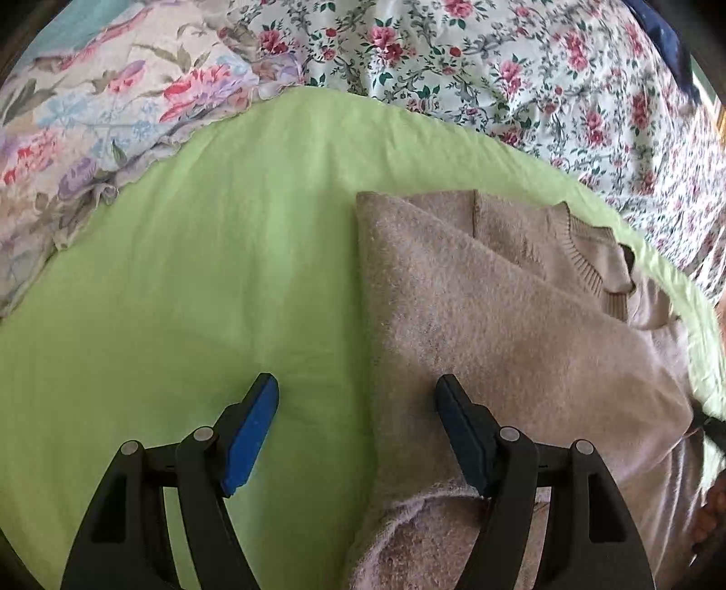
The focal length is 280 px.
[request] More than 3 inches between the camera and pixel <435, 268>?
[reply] yep
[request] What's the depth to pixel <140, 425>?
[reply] 4 inches
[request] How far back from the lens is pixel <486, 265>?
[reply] 6 inches
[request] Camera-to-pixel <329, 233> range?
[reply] 6 inches
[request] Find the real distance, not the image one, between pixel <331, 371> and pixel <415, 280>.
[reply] 2 inches
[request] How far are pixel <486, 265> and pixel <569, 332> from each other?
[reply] 3 inches
